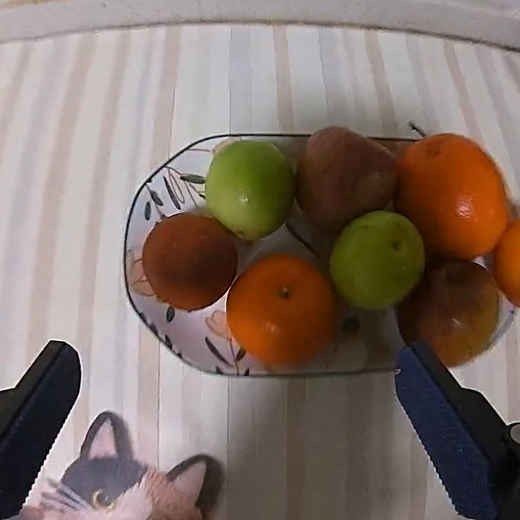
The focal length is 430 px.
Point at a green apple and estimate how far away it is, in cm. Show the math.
Pixel: (378, 262)
Endpoints: (341, 296), (412, 224)
Apparent span = √((412 - 341)² + (296 - 224)²) = 101 px
Actual span ≈ 5.3 cm
Depth = focal length · actual span / apparent span = 430 · 5.3 / 101 = 22.6 cm
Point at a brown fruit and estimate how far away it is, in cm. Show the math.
Pixel: (346, 176)
Endpoints: (322, 228), (365, 137)
Apparent span = √((365 - 322)² + (228 - 137)²) = 101 px
Actual span ≈ 5.8 cm
Depth = focal length · actual span / apparent span = 430 · 5.8 / 101 = 24.7 cm
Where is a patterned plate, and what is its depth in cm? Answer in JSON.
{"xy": [366, 343], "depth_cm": 25.2}
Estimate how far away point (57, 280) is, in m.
0.28
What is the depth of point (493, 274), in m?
0.23
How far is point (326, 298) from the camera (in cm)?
22.3
